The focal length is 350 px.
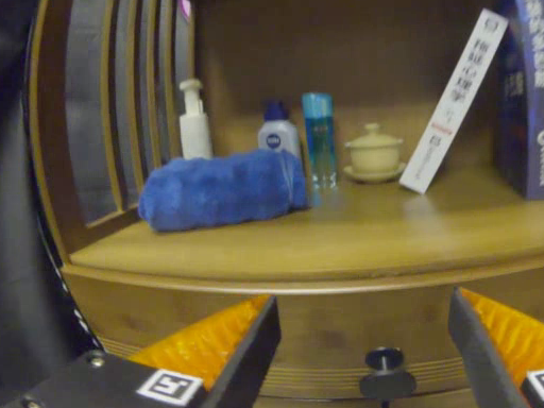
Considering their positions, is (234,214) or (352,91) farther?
(352,91)

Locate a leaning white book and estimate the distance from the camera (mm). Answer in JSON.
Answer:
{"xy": [452, 102], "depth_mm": 330}

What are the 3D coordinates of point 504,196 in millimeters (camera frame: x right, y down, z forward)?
(238, -4, 304)

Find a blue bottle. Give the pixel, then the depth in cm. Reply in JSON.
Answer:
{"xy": [319, 137], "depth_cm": 46.6}

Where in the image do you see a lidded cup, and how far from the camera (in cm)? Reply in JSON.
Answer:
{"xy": [374, 152], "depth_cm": 43.0}

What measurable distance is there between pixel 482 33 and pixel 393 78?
8.10 inches

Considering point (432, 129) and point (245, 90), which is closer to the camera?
point (432, 129)

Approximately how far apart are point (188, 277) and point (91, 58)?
1.951 feet

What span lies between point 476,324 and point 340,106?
47.9 cm

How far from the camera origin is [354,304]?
0.209 meters

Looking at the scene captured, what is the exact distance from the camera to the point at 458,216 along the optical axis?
0.275 meters

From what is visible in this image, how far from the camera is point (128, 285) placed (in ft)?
0.820

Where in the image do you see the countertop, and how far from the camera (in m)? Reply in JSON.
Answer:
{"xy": [383, 238], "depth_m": 0.259}

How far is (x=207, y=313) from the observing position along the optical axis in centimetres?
23.8

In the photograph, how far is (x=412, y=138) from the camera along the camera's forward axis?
513mm

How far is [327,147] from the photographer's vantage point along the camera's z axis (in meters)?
0.472

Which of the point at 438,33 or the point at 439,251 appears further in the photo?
the point at 438,33

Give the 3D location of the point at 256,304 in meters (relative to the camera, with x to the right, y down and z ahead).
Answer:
(-0.009, 0.051, 0.151)

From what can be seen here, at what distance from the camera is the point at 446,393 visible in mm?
217

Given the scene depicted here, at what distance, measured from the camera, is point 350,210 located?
0.347m

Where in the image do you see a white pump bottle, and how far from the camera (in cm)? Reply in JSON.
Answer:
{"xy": [196, 120], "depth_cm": 49.2}

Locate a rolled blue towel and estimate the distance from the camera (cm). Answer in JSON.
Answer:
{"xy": [224, 189], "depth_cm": 33.5}

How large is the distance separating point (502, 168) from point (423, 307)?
1.063 feet
